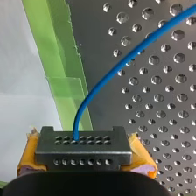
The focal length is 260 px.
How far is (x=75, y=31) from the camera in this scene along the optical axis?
0.233m

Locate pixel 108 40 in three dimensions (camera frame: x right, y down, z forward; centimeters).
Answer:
(0.8, -4.9, 23.0)

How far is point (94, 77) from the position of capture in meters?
0.258

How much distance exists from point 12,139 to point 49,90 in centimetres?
13.0

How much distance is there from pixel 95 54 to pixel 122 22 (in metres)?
0.040

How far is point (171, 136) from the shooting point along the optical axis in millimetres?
277

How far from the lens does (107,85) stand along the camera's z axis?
259mm

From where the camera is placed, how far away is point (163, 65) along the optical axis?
9.05 inches

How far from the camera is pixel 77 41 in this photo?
0.238 metres

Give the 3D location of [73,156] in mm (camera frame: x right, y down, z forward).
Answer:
(-10, 24, 109)

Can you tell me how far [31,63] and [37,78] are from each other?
1.8 cm

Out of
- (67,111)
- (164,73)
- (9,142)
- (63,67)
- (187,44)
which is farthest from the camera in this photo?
(9,142)

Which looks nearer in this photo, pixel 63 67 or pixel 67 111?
pixel 63 67

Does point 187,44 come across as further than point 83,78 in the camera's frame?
No

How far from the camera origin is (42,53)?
258 millimetres

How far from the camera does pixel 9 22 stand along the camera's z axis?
0.249 metres

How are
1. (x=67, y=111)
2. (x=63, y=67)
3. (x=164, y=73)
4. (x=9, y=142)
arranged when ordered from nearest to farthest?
(x=164, y=73)
(x=63, y=67)
(x=67, y=111)
(x=9, y=142)

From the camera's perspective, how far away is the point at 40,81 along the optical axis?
284mm

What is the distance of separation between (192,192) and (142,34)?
0.685ft

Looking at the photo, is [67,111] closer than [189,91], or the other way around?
[189,91]

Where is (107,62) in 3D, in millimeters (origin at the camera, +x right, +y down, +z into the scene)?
(8, -32, 243)

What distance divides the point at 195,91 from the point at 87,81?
10.0 cm

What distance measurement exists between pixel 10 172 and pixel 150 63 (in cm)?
32.1
